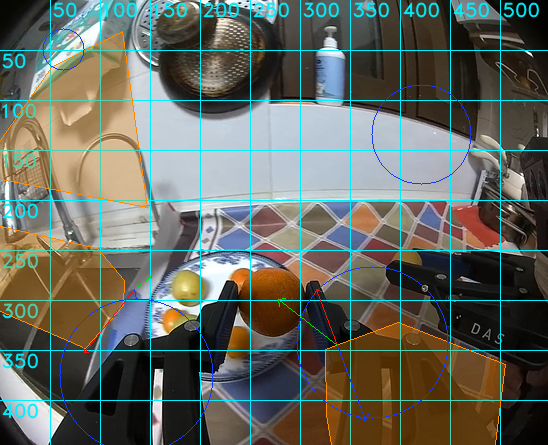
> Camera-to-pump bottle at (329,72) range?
314mm
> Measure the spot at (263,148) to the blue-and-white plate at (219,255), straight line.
219mm
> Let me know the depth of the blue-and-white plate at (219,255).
345mm
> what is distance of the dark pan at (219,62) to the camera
252mm
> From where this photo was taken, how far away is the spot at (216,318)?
82mm
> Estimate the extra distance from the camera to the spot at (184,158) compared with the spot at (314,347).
166mm
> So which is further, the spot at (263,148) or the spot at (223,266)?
The spot at (263,148)
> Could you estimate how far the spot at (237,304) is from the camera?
109mm
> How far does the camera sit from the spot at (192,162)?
388mm
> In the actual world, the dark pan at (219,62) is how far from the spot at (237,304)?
355mm
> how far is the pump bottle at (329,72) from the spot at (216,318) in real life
443mm
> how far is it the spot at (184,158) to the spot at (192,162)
20mm
